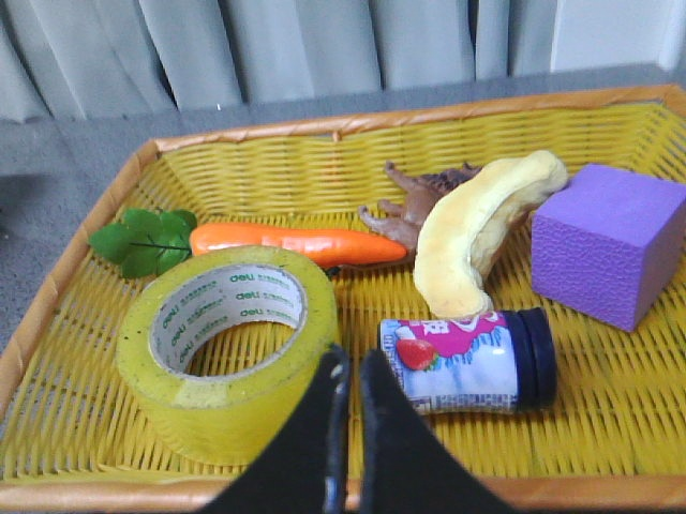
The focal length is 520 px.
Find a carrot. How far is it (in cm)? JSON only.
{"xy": [329, 246], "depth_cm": 34.0}
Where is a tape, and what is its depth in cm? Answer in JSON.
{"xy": [218, 420], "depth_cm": 23.4}
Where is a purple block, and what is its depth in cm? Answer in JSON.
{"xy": [608, 232], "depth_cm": 26.8}
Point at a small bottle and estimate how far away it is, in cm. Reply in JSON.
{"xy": [489, 363], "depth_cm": 24.0}
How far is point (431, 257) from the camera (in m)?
0.320
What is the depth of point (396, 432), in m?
0.080
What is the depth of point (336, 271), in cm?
35.5
